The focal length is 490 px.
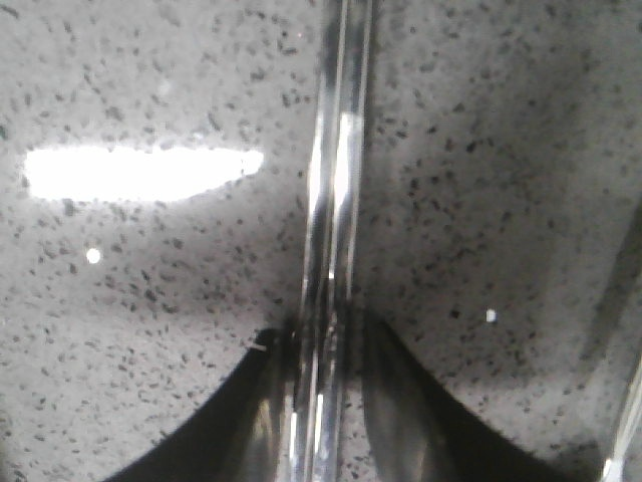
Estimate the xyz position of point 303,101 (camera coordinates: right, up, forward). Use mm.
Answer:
(-3, 27, 106)

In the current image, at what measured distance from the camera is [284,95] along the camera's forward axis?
0.106 metres

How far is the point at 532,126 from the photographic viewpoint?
0.108 metres

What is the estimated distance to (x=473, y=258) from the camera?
0.119 meters

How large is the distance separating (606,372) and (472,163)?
6.9 cm

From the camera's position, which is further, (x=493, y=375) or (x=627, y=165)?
(x=493, y=375)

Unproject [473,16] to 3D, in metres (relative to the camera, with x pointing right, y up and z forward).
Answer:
(0.031, 0.043, 0.100)

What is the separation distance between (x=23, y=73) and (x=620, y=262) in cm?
14.1

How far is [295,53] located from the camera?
10.3 centimetres

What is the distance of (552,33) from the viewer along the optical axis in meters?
0.101

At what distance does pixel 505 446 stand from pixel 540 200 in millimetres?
64

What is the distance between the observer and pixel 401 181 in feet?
0.368

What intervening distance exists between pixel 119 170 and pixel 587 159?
0.342 feet

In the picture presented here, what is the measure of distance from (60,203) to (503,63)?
102 millimetres

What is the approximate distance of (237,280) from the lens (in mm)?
121

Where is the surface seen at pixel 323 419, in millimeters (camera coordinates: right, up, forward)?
(2, -51, 134)

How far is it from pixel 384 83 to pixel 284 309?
59 mm

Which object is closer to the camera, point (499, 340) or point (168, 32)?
point (168, 32)

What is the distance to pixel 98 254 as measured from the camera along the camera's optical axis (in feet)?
0.390

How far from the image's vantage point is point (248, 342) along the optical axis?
12.8 cm

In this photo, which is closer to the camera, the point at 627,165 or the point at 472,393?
the point at 627,165

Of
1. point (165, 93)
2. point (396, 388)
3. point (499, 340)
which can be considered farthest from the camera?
point (499, 340)

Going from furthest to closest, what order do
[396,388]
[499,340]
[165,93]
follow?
[499,340] > [165,93] > [396,388]
